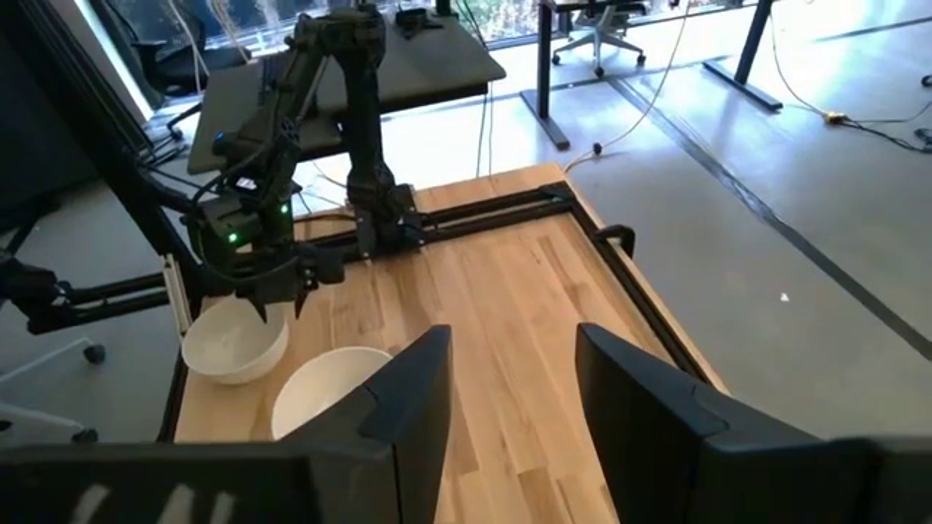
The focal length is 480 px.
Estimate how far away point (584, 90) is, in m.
3.383
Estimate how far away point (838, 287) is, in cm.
190.3
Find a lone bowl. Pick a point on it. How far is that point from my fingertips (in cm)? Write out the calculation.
Where the fingertips would meet: pixel (520, 343), depth ≈ 10.9 cm
Lone bowl: pixel (233, 342), depth ≈ 75.5 cm
Forward = object depth - fingertip depth = 75.5 - 10.9 = 64.6 cm
Right of the fingertips ≈ -39.6 cm
Down from the fingertips ≈ 10.9 cm
Total distance = sqrt(forward^2 + right^2 + down^2) = sqrt(64.6^2 + (-39.6)^2 + 10.9^2) = 76.6 cm
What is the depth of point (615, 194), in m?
2.478
